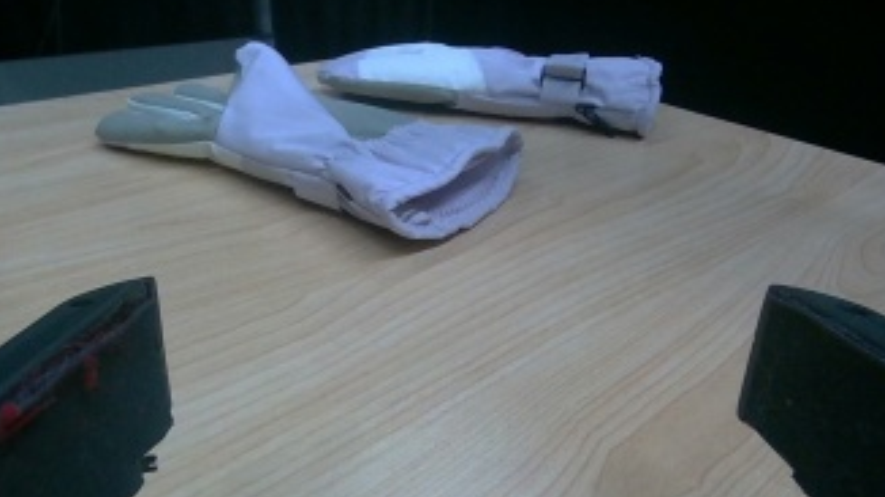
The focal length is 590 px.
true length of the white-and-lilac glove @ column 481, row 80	24 cm
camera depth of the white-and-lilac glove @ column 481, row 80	42 cm
